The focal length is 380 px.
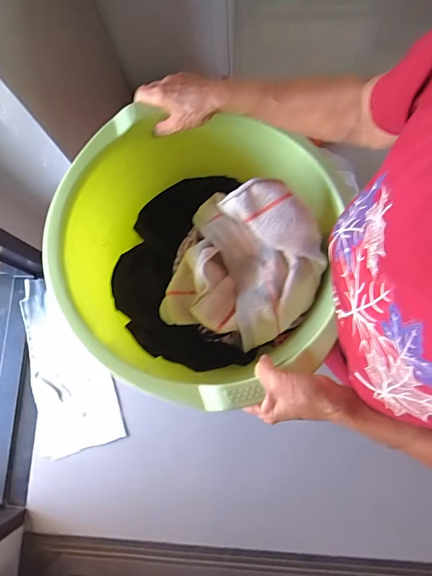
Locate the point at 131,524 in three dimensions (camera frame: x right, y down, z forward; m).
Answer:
(-0.266, 0.744, 1.192)

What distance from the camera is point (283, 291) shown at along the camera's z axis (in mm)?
528

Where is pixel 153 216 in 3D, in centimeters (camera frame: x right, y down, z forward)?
(-10.7, -12.3, 64.7)

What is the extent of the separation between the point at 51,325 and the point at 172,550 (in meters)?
0.830

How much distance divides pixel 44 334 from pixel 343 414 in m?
1.193

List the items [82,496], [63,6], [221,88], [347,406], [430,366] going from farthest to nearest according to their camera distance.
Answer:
1. [82,496]
2. [63,6]
3. [221,88]
4. [347,406]
5. [430,366]

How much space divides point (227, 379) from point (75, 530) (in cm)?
102.0

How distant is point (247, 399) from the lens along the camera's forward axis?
1.418 ft

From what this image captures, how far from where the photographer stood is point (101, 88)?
1441 mm

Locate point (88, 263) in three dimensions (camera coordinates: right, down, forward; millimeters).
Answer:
(-200, -39, 597)

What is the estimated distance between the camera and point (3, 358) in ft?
4.318

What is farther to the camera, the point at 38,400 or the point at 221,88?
the point at 38,400

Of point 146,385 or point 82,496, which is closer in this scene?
point 146,385

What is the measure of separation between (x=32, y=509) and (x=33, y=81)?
1.392 m

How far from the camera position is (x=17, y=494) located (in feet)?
4.069

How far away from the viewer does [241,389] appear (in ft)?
1.427

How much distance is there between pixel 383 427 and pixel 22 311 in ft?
4.165

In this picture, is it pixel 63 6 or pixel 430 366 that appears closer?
pixel 430 366

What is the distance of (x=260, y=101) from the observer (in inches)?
18.23

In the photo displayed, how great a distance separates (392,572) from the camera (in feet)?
3.693

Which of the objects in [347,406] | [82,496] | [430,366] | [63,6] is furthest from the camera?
[82,496]

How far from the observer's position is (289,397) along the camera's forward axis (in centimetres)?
41.3

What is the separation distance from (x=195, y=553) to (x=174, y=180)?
3.724ft
